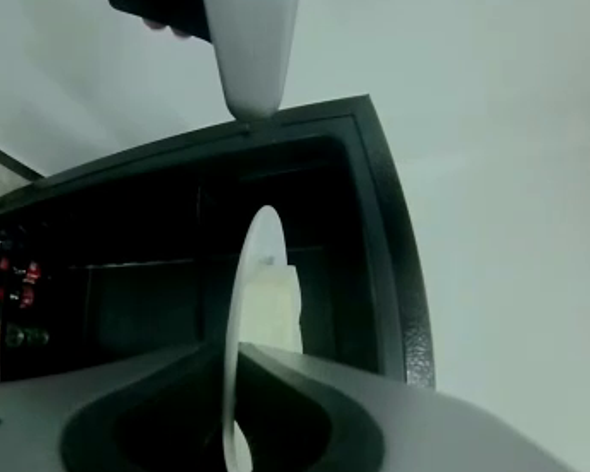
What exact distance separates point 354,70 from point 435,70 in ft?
0.67

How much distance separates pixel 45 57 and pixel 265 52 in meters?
0.65

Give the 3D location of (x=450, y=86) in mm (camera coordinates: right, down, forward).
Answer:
(413, -369, 576)

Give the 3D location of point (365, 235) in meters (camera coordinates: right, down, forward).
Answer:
(0.047, 0.000, 0.175)

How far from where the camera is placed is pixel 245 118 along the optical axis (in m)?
0.11

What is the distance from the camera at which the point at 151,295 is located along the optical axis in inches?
19.15

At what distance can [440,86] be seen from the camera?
0.57 metres

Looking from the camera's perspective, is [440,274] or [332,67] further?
[440,274]

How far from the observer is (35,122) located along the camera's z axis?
1.496 ft

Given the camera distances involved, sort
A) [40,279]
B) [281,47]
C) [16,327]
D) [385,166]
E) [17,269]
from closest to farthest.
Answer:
[281,47] < [385,166] < [16,327] < [17,269] < [40,279]

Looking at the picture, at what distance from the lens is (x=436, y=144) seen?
69.2 centimetres

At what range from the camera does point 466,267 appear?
24.01 inches

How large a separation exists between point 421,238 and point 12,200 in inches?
32.34

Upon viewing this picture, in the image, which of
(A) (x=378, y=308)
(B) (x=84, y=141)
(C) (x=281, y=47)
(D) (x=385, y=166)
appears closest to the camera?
(C) (x=281, y=47)

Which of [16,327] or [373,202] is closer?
[373,202]

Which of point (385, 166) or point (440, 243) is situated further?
point (440, 243)

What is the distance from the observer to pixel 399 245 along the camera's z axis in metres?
0.17

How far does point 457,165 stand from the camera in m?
0.68

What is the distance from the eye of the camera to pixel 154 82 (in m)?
0.47

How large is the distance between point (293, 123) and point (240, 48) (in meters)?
0.13

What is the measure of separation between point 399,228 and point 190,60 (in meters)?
0.53

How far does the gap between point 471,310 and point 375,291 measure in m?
0.58

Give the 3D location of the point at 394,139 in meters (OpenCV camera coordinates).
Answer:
(0.289, -0.269, 0.707)
